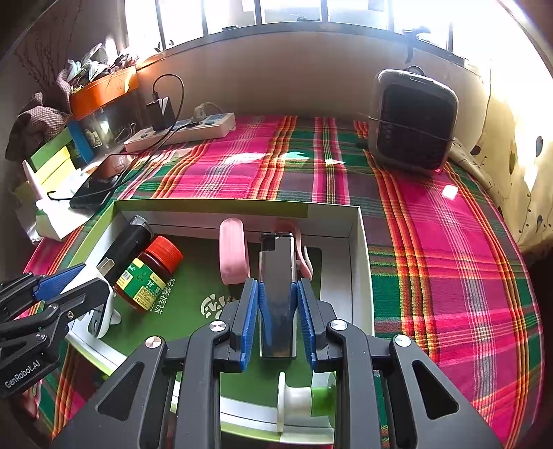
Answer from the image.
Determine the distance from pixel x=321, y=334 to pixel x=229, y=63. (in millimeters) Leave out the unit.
528

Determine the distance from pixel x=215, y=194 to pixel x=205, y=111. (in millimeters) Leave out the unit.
256

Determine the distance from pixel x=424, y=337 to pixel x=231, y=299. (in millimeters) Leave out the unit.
141

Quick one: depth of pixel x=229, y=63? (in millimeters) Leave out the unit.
363

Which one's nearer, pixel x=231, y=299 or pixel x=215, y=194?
pixel x=231, y=299

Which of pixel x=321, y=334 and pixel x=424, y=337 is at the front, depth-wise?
pixel x=321, y=334

